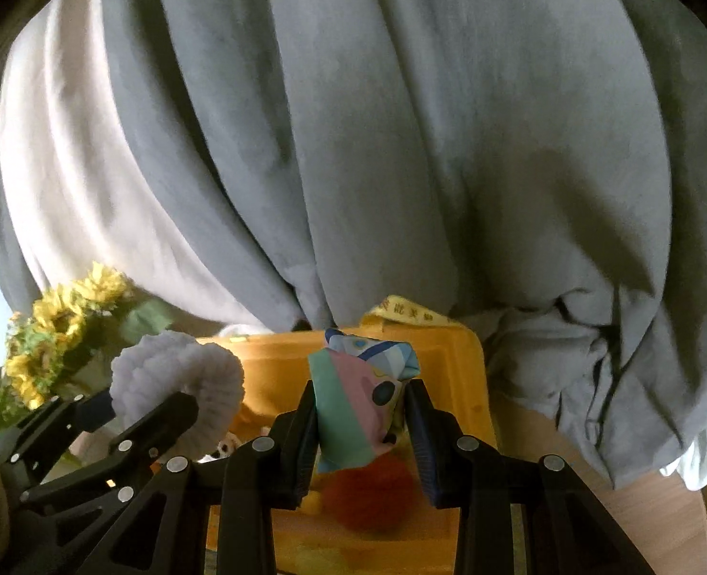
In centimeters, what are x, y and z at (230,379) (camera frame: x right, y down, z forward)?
(-6.7, 4.9, 14.5)

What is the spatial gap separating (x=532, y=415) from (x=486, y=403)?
0.627 ft

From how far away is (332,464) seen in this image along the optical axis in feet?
0.308

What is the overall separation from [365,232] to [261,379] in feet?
0.588

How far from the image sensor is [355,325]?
0.315 m

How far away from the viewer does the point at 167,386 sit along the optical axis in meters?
0.117

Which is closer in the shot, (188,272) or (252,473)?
(252,473)

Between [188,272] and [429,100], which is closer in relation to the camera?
[429,100]

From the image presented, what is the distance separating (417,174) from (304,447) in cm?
20.2

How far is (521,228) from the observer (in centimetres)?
22.5

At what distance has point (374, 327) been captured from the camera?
250 mm

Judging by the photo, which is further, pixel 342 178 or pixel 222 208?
pixel 222 208

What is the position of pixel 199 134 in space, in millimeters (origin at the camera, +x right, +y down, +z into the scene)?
(-155, -156, 240)

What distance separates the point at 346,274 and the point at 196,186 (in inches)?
6.80

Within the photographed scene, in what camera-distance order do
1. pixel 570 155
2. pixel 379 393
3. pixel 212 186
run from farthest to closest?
pixel 212 186 > pixel 570 155 > pixel 379 393

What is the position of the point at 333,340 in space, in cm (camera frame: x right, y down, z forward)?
(-0.8, 2.2, 12.0)

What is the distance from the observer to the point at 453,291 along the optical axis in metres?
0.294

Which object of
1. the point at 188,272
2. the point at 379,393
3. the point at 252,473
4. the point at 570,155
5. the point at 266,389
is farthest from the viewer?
the point at 188,272

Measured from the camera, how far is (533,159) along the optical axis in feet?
0.540

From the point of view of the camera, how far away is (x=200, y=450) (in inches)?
4.84

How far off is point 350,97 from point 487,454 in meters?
0.215

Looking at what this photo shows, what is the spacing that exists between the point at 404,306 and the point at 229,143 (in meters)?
0.215

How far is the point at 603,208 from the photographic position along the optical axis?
144mm
